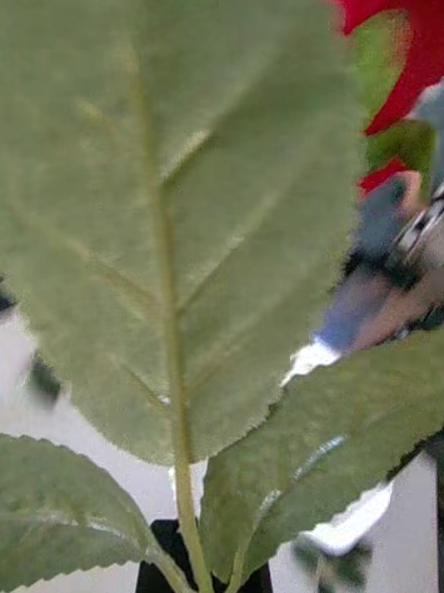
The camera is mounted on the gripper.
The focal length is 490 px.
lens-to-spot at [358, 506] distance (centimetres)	66.2
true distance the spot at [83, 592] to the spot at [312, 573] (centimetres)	30.1
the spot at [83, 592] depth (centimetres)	47.2
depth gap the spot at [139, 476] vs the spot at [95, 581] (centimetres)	11.9
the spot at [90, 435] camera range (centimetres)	61.1
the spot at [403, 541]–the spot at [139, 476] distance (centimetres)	44.5
